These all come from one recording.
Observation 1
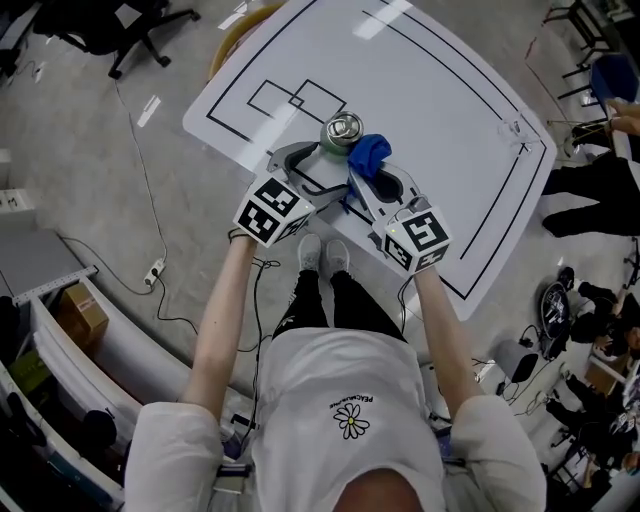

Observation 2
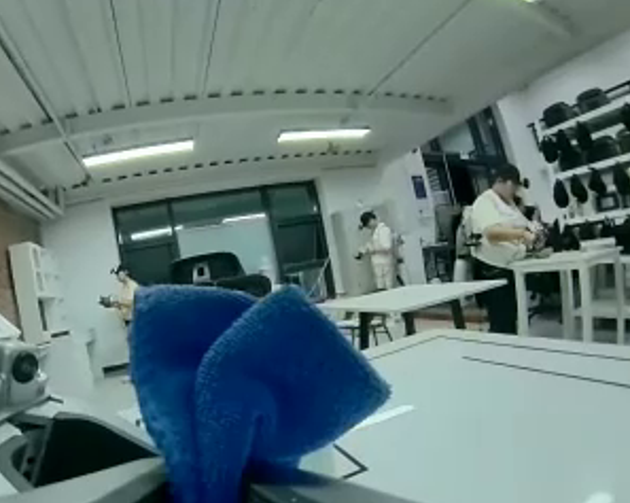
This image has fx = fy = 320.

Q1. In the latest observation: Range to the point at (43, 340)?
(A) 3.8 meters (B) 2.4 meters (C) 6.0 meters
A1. (B) 2.4 meters

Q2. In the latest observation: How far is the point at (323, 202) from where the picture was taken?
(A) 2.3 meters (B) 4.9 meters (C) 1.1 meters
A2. (B) 4.9 meters

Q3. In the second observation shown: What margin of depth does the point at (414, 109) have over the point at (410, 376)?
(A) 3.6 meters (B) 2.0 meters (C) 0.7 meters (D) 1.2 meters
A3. (A) 3.6 meters

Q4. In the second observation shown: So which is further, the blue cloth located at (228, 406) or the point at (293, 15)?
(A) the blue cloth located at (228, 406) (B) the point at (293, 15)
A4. (B) the point at (293, 15)

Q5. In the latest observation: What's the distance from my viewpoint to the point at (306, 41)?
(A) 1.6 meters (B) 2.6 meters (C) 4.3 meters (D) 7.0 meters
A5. (B) 2.6 meters

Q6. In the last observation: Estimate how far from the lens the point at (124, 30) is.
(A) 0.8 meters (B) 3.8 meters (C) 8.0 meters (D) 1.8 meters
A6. (D) 1.8 meters

